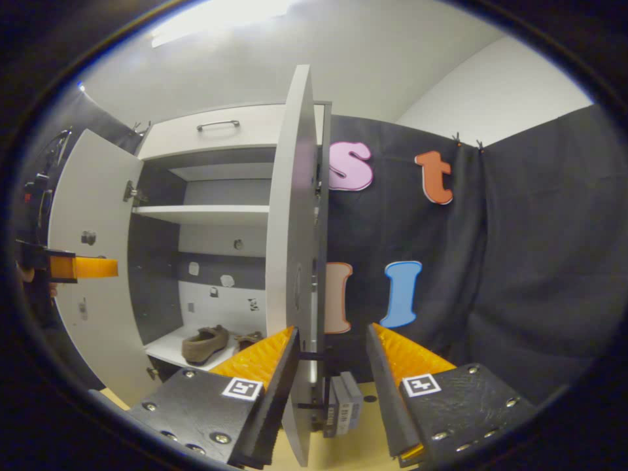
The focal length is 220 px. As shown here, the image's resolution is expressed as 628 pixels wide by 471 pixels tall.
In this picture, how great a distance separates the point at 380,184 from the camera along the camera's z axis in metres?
0.693

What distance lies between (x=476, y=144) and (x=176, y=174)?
1.455 metres

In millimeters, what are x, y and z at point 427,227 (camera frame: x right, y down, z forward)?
(407, -33, 679)

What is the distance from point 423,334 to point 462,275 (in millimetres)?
297

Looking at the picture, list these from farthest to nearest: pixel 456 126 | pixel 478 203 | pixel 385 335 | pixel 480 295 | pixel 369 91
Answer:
1. pixel 369 91
2. pixel 456 126
3. pixel 478 203
4. pixel 480 295
5. pixel 385 335

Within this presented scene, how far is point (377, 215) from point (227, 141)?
1.705 feet

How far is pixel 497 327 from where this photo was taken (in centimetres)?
47.8

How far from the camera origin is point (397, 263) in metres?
0.663

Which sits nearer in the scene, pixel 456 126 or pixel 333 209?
pixel 333 209

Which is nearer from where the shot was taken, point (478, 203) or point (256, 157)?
point (256, 157)

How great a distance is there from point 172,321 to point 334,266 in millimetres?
634

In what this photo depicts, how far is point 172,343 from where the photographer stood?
48.6 cm

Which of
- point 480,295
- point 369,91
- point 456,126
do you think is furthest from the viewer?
point 369,91

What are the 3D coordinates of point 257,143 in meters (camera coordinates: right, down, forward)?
(-0.120, -0.215, 0.388)

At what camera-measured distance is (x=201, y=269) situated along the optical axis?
0.670 meters

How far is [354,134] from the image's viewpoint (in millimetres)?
745

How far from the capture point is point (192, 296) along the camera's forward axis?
658mm

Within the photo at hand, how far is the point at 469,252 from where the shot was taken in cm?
63.3

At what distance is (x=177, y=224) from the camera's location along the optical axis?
0.659 m

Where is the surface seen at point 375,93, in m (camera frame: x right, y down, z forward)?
(0.668, -1.865, 1.835)

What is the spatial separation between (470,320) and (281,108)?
3.368 feet

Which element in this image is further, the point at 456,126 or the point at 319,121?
the point at 456,126

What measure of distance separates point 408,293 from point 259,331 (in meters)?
0.544
